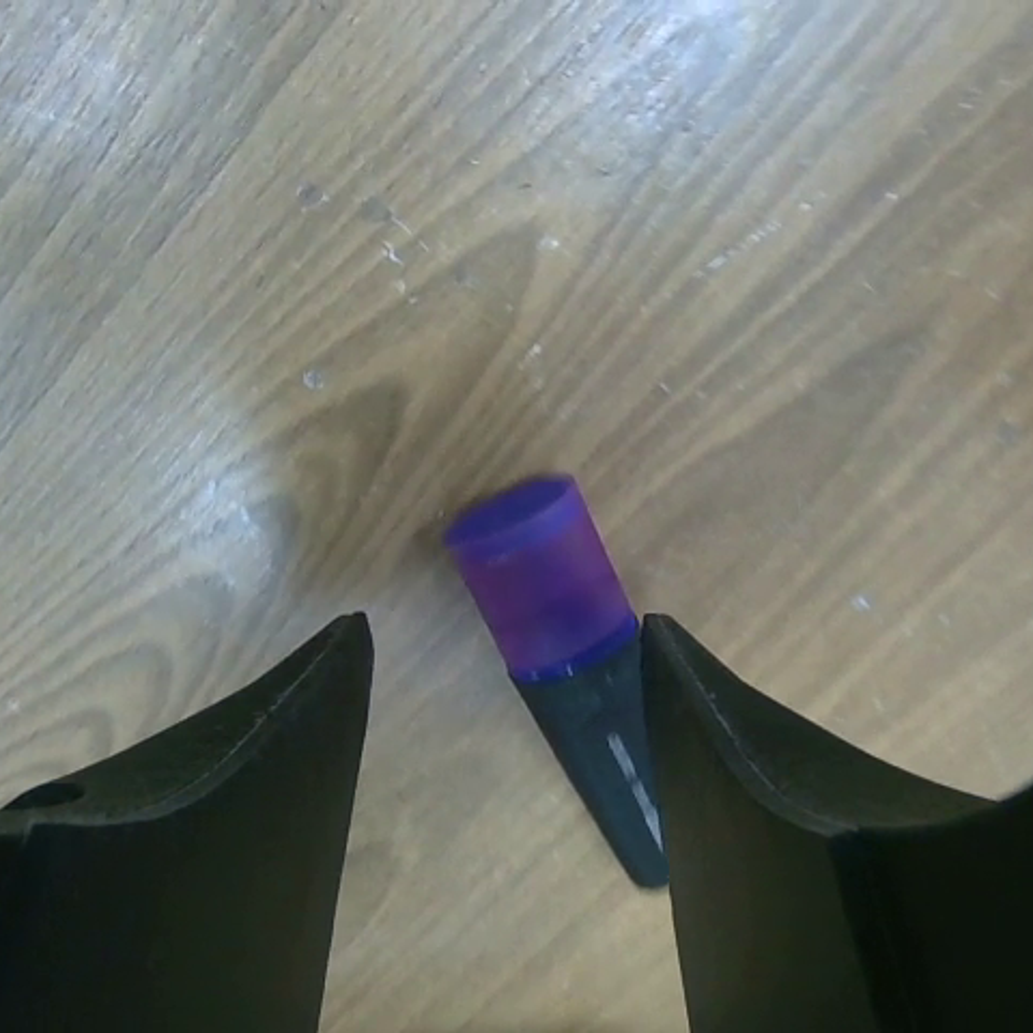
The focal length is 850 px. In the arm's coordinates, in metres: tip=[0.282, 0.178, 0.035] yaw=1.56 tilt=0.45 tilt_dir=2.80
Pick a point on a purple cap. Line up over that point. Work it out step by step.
Purple cap: pixel (564, 627)
Going straight down, the gripper lands at: (498, 613)
Error right in the image ≈ 0.012 m
Error up in the image ≈ -0.003 m
Image right, in the arm's axes = (cos(yaw), sin(yaw)) = (cos(1.56), sin(1.56)) = (0.011, 1.000)
Image up, in the arm's axes = (-sin(yaw), cos(yaw)) = (-1.000, 0.011)
Move = error right * image right + error up * image up = 0.012 * (0.011, 1.000) + (-0.003) * (-1.000, 0.011) = (0.003, 0.012) m
New position = tip + move = (0.282, 0.178) + (0.003, 0.012) = (0.285, 0.190) m
Distance to move = sqrt(0.003^2 + 0.012^2) = 0.012 m
Lined up before the move (within 0.02 m)? 0.012 < 0.02, so yes
